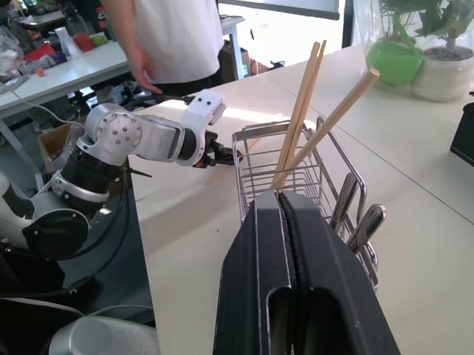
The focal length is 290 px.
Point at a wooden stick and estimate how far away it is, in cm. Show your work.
Location: (312, 63)
Edges: (279, 169), (317, 43)
Size in the image = sqrt((317 - 279)**2 + (169 - 43)**2) = 132 px
Actual size ~ 14.2 cm
Distance = focal length * actual size / size in the image = 290 * 14.2 / 132 = 31.2 cm
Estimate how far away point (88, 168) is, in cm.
33.1
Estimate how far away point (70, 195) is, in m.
0.33
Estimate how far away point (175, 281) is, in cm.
36.5
